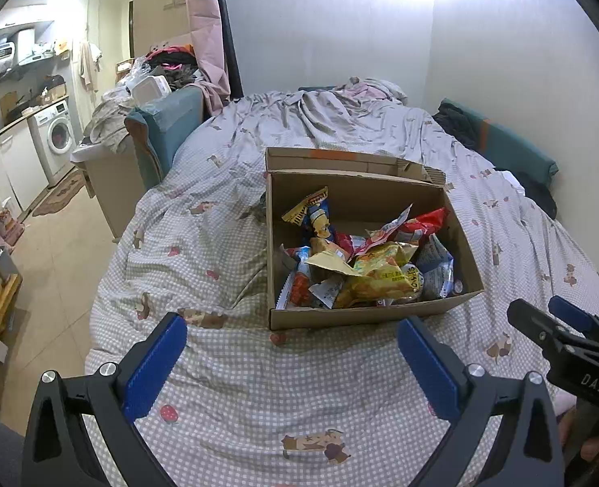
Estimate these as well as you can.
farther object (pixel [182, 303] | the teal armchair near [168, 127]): The teal armchair near [168, 127]
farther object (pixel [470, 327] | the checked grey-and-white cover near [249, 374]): Pixel [470, 327]
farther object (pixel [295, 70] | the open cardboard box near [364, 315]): Pixel [295, 70]
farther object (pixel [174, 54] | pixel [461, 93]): Pixel [461, 93]
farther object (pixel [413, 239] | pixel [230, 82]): Pixel [230, 82]
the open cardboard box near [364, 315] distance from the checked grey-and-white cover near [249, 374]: 14 centimetres
